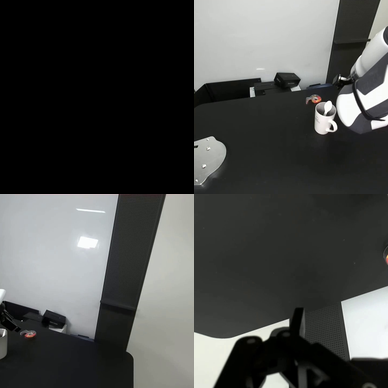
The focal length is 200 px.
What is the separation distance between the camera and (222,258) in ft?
1.287

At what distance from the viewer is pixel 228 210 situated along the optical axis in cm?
30.7

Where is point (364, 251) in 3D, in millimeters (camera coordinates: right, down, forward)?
(142, -77, 368)

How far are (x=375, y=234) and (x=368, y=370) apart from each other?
30.5cm

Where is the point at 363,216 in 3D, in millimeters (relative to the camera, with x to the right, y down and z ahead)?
(115, -120, 303)

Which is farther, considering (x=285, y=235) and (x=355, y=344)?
(x=355, y=344)

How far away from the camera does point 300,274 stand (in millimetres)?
431

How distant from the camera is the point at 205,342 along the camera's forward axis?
1381 mm

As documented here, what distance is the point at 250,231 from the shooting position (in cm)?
33.8

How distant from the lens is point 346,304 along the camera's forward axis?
3.275ft

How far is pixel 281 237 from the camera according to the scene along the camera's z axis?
34.5cm

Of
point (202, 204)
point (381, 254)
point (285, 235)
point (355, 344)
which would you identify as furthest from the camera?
point (355, 344)

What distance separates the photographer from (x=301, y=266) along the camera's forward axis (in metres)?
0.407

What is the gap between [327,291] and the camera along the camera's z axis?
0.482m

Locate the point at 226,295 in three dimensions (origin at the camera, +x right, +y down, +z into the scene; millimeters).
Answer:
(-151, 11, 503)

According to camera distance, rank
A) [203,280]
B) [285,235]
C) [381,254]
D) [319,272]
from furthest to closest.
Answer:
[203,280] > [319,272] > [381,254] > [285,235]

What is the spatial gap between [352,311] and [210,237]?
778 millimetres

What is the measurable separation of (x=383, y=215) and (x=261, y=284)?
29.0 cm

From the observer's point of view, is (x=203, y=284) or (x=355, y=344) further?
(x=355, y=344)

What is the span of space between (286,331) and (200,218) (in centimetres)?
27.5

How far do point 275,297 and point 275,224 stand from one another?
223 millimetres

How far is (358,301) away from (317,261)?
648 millimetres

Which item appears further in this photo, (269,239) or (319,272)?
(319,272)
